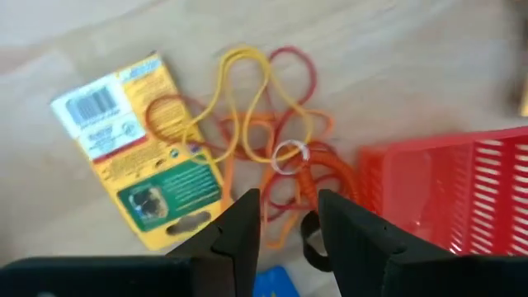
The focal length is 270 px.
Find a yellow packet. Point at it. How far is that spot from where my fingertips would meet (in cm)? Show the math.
Where the fingertips would meet: at (290, 197), depth ≈ 11.0 cm
Yellow packet: at (135, 161), depth ≈ 16.6 cm
Ahead = object depth - fingertip depth = 16.6 - 11.0 = 5.6 cm
Right of the fingertips ≈ -9.2 cm
Down from the fingertips ≈ -1.3 cm
Distance = √(ahead² + right² + down²) = √(5.6² + (-9.2)² + (-1.3)²) = 10.8 cm
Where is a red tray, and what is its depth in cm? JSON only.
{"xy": [462, 194], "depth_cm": 20.8}
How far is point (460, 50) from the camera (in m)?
0.183
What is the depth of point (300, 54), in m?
0.173
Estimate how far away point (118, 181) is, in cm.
16.9
